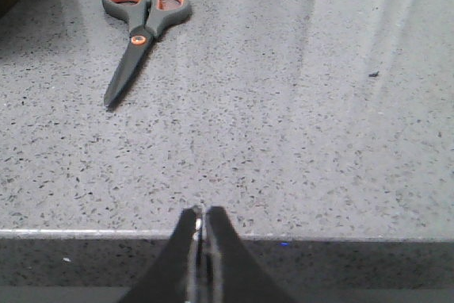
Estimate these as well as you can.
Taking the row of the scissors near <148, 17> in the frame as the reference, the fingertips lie below it.
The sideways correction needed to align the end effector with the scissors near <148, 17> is 1.7 inches left.
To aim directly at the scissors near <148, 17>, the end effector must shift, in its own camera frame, up.
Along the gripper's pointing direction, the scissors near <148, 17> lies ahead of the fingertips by 9.5 inches.
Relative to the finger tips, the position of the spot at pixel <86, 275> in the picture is lower.
